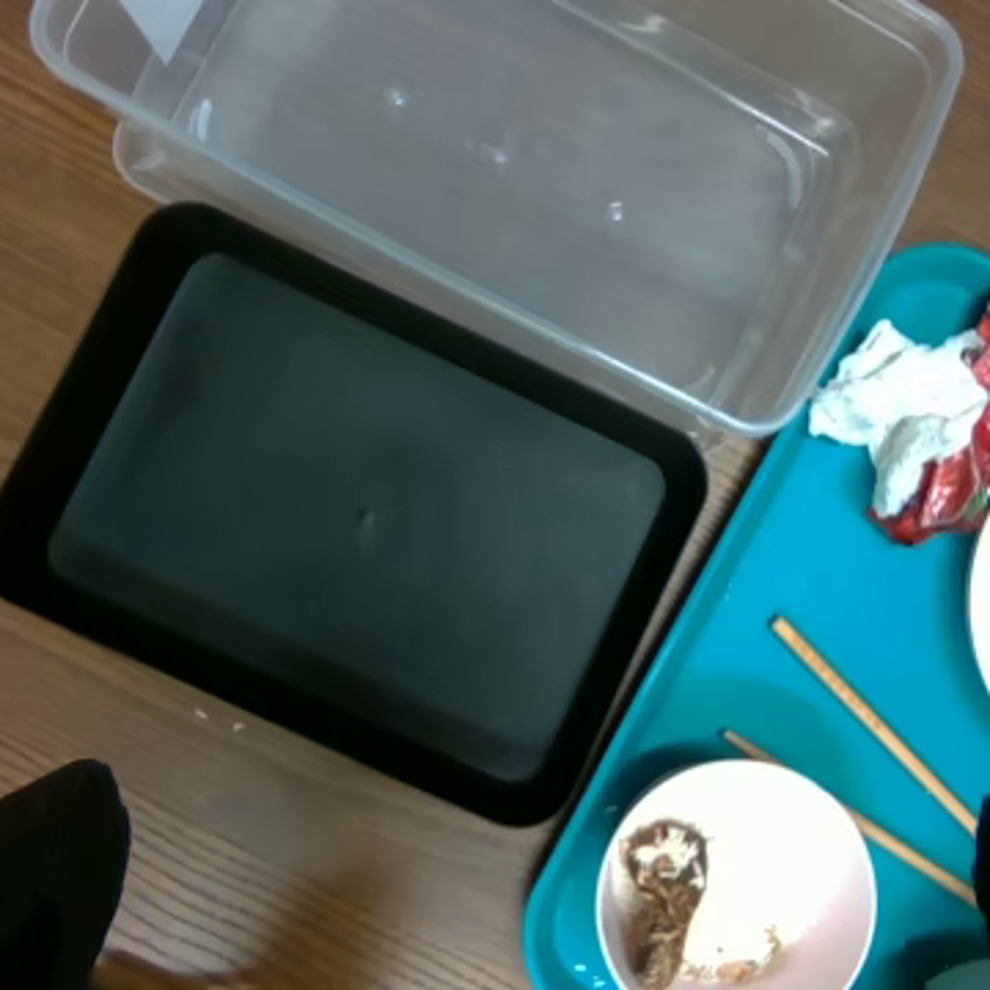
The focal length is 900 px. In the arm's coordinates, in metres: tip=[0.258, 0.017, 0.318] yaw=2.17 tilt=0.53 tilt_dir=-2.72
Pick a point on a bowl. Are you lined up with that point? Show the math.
Bowl: pixel (787, 853)
Where the gripper would land: (477, 618)
Error right in the image ≈ 0.140 m
Error up in the image ≈ -0.103 m
Image right, in the arm's axes = (cos(yaw), sin(yaw)) = (cos(2.17), sin(2.17)) = (-0.564, 0.826)
Image up, in the arm's axes = (-sin(yaw), cos(yaw)) = (-0.826, -0.564)
Move = error right · image right + error up · image up = 0.140 · (-0.564, 0.826) + (-0.103) · (-0.826, -0.564) = (0.006, 0.174) m
Goal = tip + move = (0.258, 0.017) + (0.006, 0.174) = (0.264, 0.191) m
Length of the move = √(0.006² + 0.174²) = 0.174 m
Lined up (within 0.02 m)? 0.174 ≥ 0.02, so no
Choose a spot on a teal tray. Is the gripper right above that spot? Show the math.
Teal tray: pixel (807, 565)
Where the gripper would land: (477, 618)
Error right in the image ≈ 0.158 m
Error up in the image ≈ 0.027 m
Image right, in the arm's axes = (cos(yaw), sin(yaw)) = (cos(2.17), sin(2.17)) = (-0.564, 0.826)
Image up, in the arm's axes = (-sin(yaw), cos(yaw)) = (-0.826, -0.564)
Move = error right · image right + error up · image up = 0.158 · (-0.564, 0.826) + 0.027 · (-0.826, -0.564) = (-0.111, 0.115) m
Goal = tip + move = (0.258, 0.017) + (-0.111, 0.115) = (0.147, 0.132) m
Length of the move = √((-0.111)² + 0.115²) = 0.160 m
Lined up (within 0.02 m)? 0.160 ≥ 0.02, so no
